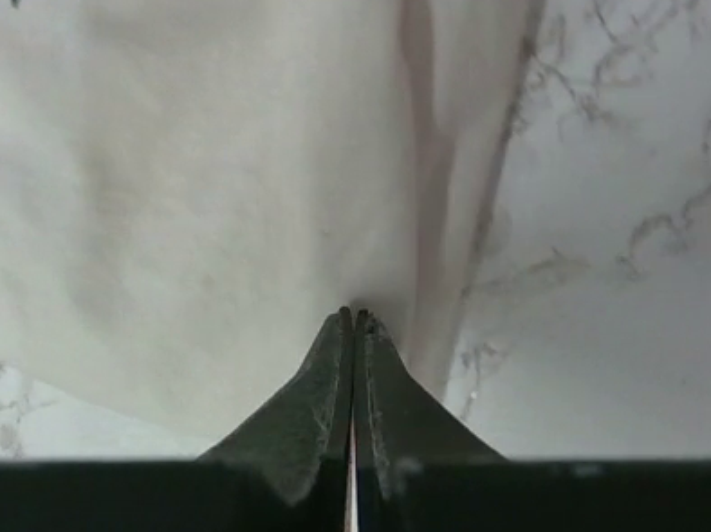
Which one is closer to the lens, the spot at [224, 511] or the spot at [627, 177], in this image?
Between the spot at [224, 511] and the spot at [627, 177], the one more in the foreground is the spot at [224, 511].

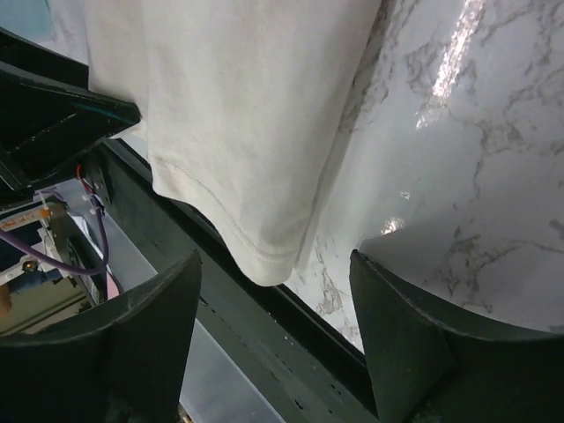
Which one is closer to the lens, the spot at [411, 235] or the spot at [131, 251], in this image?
Between the spot at [411, 235] and the spot at [131, 251], the one more in the foreground is the spot at [411, 235].

